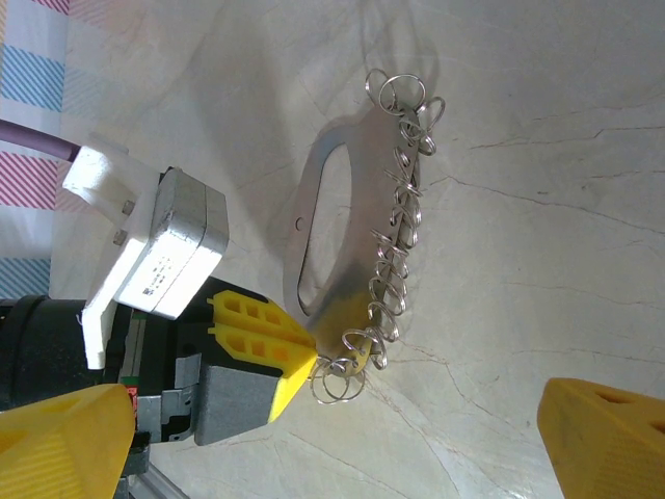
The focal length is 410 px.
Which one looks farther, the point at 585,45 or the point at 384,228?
the point at 384,228

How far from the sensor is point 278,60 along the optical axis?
0.284 metres

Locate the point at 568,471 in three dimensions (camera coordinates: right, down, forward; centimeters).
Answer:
(4.9, 4.5, 8.3)

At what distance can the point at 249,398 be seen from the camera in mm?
184

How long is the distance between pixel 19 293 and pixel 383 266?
731 millimetres

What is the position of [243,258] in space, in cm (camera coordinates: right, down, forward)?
(-6.2, 0.5, 30.0)

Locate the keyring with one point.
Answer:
(342, 224)

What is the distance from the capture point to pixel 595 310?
0.489 feet

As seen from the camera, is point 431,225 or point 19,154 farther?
point 19,154

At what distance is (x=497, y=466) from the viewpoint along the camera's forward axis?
170 millimetres

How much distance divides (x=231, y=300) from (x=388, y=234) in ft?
0.288

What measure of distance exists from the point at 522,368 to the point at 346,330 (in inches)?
3.67

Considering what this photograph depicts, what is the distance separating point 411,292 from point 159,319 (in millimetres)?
118

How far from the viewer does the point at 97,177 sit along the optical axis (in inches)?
5.64

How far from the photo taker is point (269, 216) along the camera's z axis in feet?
0.923

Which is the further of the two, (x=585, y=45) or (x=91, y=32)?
(x=91, y=32)

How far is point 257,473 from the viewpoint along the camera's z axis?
0.906 feet

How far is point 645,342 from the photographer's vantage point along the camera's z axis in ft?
0.454
